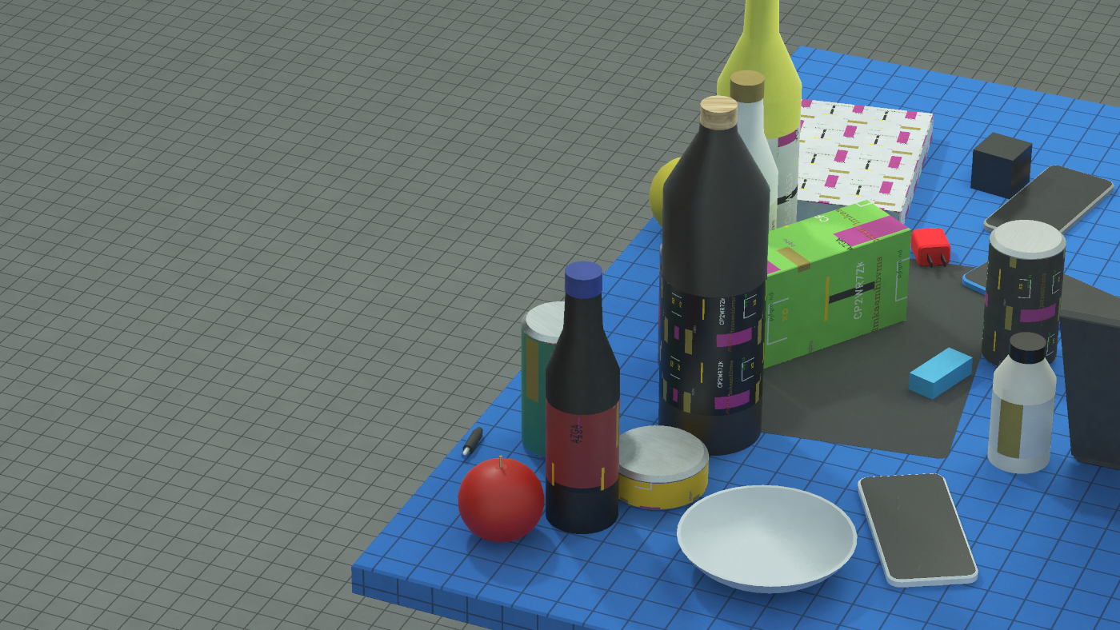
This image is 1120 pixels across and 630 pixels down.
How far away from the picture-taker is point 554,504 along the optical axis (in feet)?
9.482

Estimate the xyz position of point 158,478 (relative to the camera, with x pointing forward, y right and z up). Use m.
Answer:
(4.110, -0.465, -0.190)

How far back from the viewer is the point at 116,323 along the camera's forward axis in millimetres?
4412

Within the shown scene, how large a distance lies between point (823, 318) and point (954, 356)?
0.120 meters

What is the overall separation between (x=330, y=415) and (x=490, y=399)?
0.194 metres

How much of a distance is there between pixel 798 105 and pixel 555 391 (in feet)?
1.554

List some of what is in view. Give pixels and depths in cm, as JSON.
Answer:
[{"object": "bottle", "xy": [1022, 407], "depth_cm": 293.9}, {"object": "block", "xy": [1001, 165], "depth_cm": 337.1}]

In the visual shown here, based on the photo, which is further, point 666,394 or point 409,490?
point 409,490

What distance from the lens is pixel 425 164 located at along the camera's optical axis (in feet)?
15.660

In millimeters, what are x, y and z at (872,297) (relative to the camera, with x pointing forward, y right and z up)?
(3150, 277, 15)

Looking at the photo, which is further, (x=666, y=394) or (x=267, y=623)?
(x=267, y=623)

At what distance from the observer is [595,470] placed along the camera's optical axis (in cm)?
286.4

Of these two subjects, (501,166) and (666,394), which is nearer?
(666,394)

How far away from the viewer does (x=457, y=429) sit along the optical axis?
165.44 inches

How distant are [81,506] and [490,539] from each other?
1.294m

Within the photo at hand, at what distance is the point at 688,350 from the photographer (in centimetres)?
294.8

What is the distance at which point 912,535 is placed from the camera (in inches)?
113.33

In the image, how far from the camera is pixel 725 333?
293.4 centimetres
